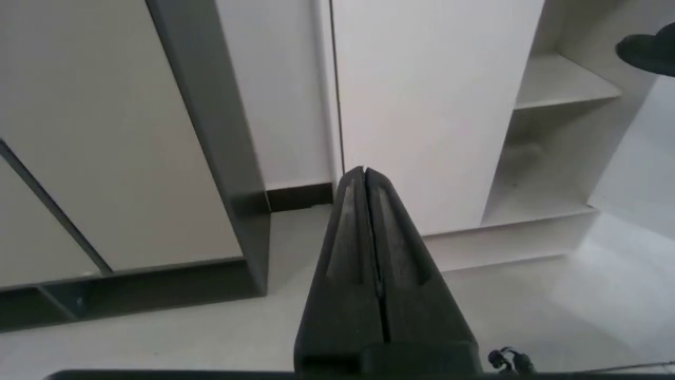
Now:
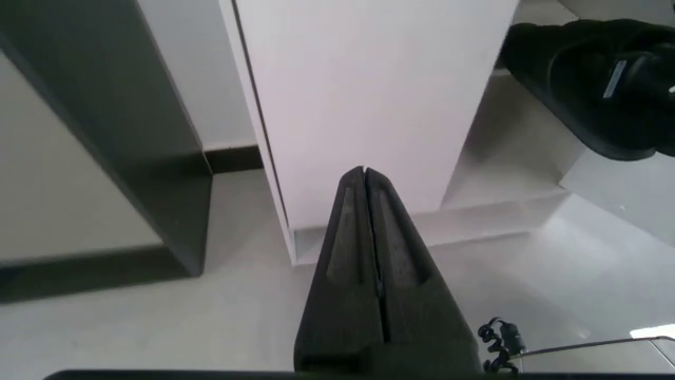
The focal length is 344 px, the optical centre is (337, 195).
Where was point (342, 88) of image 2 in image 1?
[404, 114]
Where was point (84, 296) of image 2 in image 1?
[163, 314]
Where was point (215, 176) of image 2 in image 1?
[273, 214]
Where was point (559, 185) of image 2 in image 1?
[587, 204]
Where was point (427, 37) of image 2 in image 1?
[468, 74]
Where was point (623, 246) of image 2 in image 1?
[662, 267]
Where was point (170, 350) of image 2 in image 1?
[241, 361]
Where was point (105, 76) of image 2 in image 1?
[218, 117]
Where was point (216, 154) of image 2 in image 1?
[276, 193]
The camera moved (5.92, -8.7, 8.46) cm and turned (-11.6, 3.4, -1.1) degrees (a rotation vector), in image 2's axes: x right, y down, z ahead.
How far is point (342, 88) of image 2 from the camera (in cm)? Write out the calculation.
Same point in image 1: (404, 114)
Lens distortion: small
With the camera's turn undone = (404, 114) rotated by (11.6, -3.4, 1.1) degrees = (389, 38)
Shift in y = 38 - 88 = -50 px
Pixels from centre = 38 - 195 = -157 px
Depth = (focal length * move down - pixels from centre * move ahead) / shift = (344 * (-8.7) - (-157) * 8.46) / (-50) = (-2992.8 - (-1328.22)) / (-50) = -1664.58 / (-50) = 33.3 cm
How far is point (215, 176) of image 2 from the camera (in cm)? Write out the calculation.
Same point in image 1: (273, 214)
Lens distortion: small
With the camera's turn undone = (273, 214) rotated by (11.6, -3.4, 1.1) degrees = (251, 142)
Shift in x = 251 - 215 = 36 px
Pixels from centre = 251 - 337 = -86 px
Depth = (focal length * move right - pixels from centre * move ahead) / shift = (344 * 5.92 - (-86) * 8.46) / 36 = (2036.48 - (-727.56)) / 36 = 2764.04 / 36 = 76.8 cm
